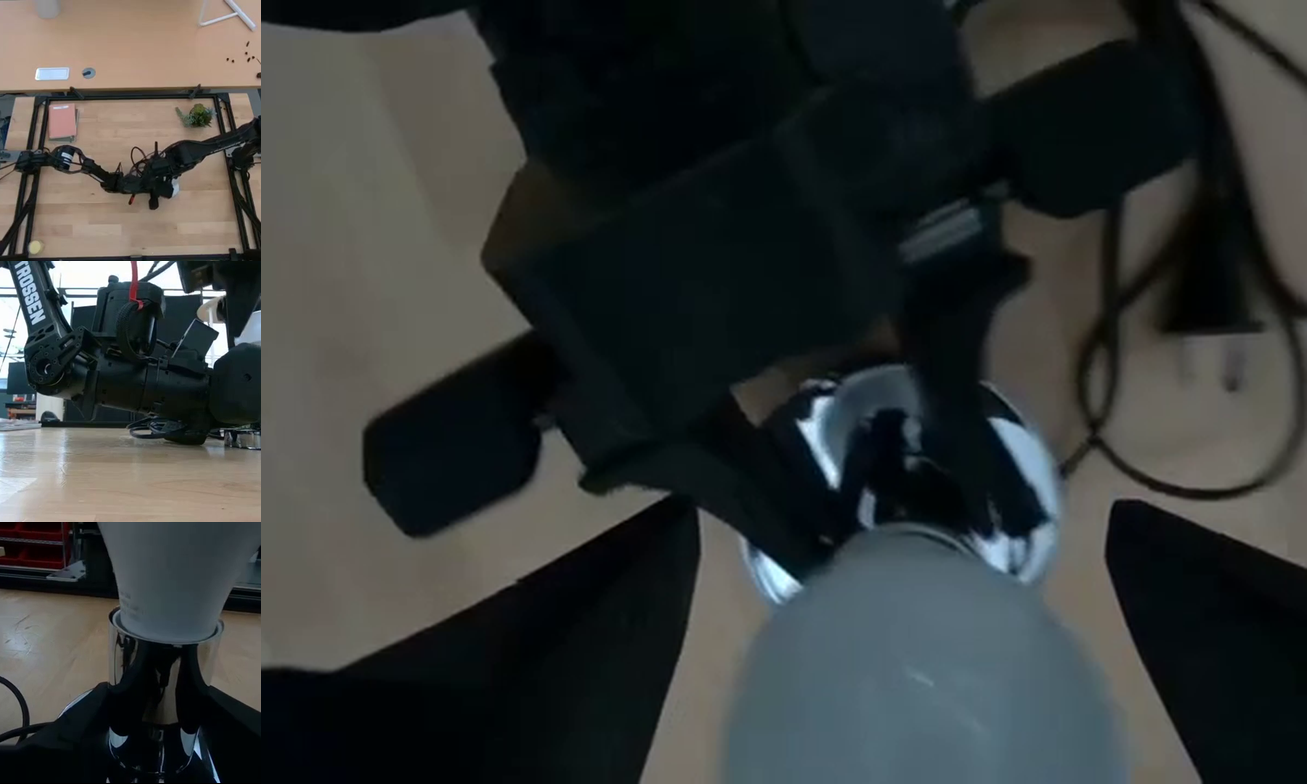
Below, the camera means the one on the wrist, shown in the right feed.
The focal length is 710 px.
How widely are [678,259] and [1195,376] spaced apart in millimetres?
202

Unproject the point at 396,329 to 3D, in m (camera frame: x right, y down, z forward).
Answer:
(-0.144, -0.023, 0.270)

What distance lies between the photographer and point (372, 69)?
0.25m

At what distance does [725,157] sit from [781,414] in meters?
0.12

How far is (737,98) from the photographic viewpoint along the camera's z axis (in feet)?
0.37

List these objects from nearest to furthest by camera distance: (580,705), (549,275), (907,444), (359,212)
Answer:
(580,705) < (549,275) < (907,444) < (359,212)

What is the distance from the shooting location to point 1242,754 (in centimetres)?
7.3

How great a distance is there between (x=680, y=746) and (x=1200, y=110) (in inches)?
11.95

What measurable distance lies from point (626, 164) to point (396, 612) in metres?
0.25

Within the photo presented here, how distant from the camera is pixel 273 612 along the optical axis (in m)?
0.30

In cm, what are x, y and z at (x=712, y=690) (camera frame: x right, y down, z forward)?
(-2.8, 11.9, 27.9)

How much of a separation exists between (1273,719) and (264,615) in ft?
1.16

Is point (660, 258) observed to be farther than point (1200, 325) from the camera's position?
No

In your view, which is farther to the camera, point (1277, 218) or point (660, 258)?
point (1277, 218)

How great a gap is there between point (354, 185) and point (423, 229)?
0.097 feet

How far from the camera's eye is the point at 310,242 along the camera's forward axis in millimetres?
269

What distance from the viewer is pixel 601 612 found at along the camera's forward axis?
0.07 metres

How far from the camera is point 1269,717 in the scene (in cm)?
6.9

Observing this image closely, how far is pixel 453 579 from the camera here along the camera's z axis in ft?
0.94

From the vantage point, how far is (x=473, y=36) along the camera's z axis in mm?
245

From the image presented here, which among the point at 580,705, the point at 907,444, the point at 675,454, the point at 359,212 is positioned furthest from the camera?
the point at 359,212

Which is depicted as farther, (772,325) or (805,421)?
(805,421)

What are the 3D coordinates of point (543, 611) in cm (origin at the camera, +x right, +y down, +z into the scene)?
(-2.4, 2.2, 7.1)
